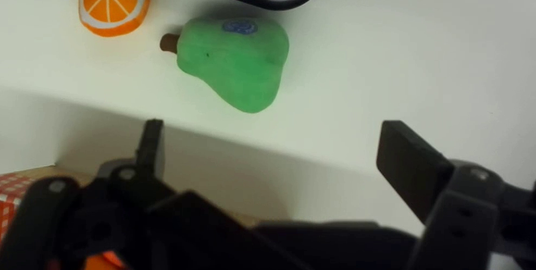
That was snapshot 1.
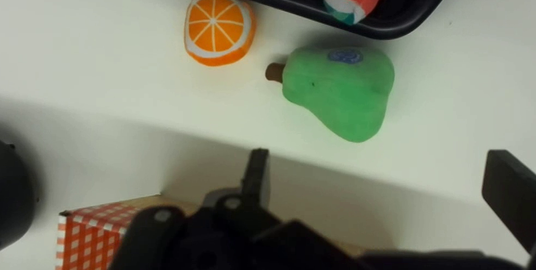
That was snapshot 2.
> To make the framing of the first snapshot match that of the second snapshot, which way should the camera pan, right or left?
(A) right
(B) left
B
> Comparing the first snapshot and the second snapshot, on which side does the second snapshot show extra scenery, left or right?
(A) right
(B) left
B
